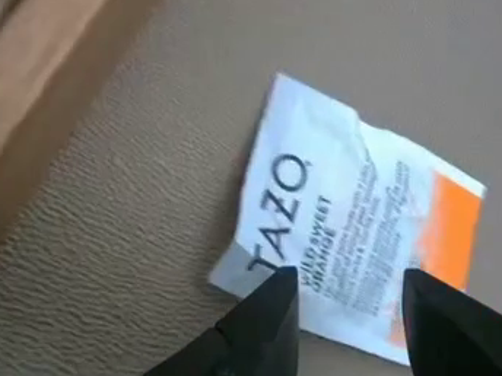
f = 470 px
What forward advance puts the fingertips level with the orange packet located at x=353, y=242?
Approx. 25 mm.
